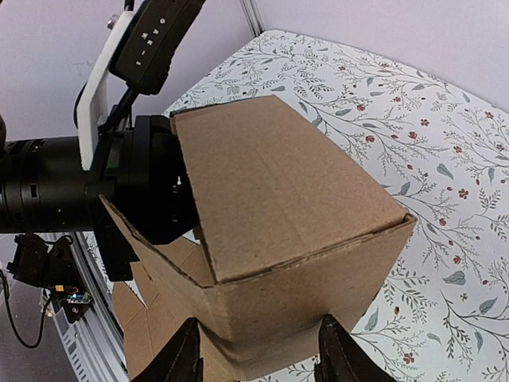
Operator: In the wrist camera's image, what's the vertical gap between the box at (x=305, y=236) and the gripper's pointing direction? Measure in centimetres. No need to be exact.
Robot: up by 5
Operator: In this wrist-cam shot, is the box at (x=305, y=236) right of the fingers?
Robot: Yes.
